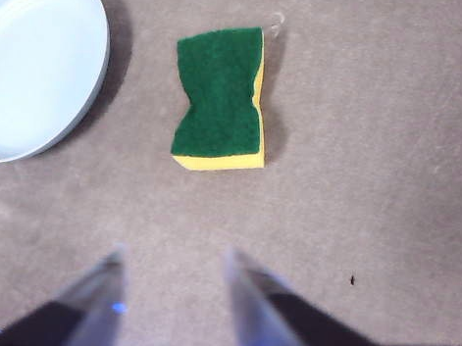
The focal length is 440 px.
[request] Tell me the along-axis distance from the gripper's tips to the plate seen at [25, 62].
[reply] Still 338 mm.
[request] In your own frame, how far and which ways do you need to move to touch the cloth seen at [221, 98]?
[reply] It needs 32 mm to the right, 8 mm up and 202 mm forward.
[request] Check whether the plate seen at [25, 62] lies right of the TCP. (yes/no)
[reply] No
[request] in gripper frame, up/down to the plate seen at [25, 62]?
[reply] Offset is 16 mm up.
